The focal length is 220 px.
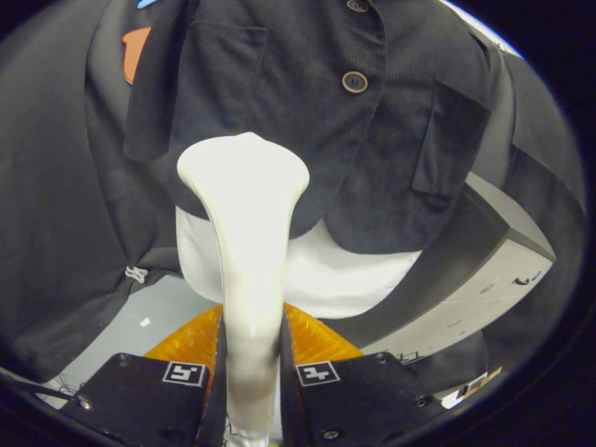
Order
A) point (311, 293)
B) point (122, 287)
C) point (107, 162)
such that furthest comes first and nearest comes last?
point (122, 287)
point (107, 162)
point (311, 293)

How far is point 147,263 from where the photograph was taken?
1.10 m

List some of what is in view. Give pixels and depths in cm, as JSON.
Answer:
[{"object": "dark corduroy button-front jacket", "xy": [334, 102], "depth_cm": 17.3}, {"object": "white moulded-plastic garment steamer", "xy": [247, 241], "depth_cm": 12.2}, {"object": "white torso form", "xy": [355, 276], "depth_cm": 29.6}]

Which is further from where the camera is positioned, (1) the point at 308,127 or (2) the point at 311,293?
(2) the point at 311,293

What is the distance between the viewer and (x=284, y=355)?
0.274 ft

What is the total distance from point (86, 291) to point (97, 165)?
78.4 centimetres

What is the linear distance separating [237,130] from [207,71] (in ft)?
0.25

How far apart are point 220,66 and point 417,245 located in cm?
33.2

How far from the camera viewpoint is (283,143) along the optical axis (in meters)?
0.19

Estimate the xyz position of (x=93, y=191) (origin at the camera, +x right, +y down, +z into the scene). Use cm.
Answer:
(-81.5, -14.8, 61.5)

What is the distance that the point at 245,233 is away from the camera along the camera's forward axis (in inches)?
4.84

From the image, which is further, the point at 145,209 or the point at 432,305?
the point at 145,209

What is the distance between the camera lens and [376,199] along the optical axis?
0.761 feet

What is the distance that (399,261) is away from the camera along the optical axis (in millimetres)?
296

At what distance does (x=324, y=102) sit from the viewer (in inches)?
6.84

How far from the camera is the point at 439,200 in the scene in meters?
0.25

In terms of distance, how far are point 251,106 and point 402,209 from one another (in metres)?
0.20

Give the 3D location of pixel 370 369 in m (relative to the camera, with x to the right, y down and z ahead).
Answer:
(0.032, 0.063, 0.064)
